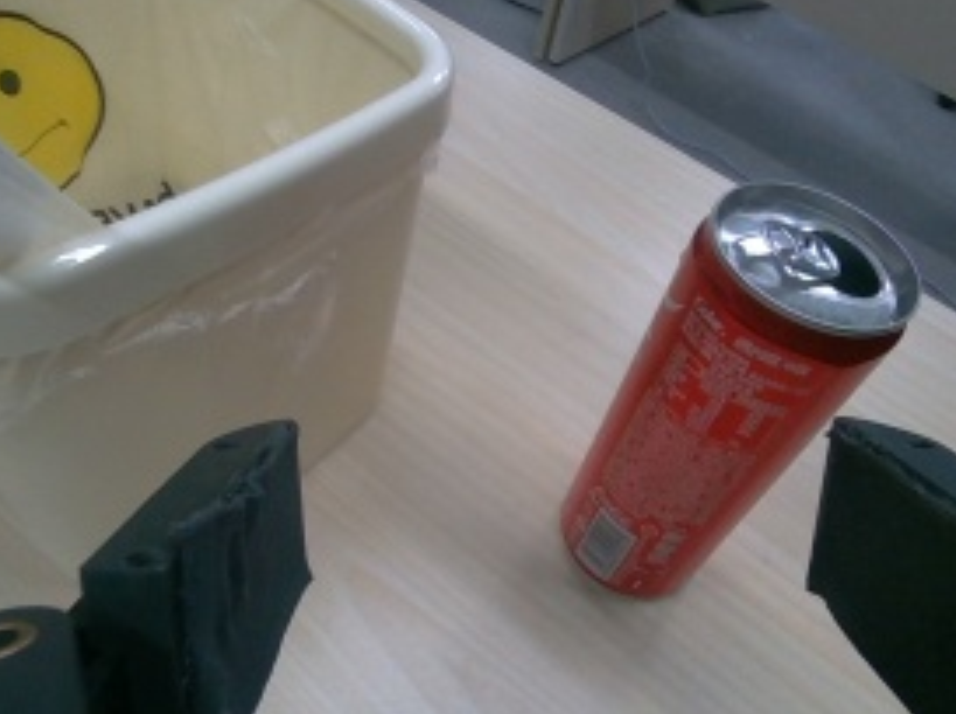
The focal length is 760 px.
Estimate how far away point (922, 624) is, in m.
0.079
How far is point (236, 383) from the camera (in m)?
0.208
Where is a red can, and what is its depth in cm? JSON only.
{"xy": [740, 390], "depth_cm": 19.0}
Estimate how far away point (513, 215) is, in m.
0.408
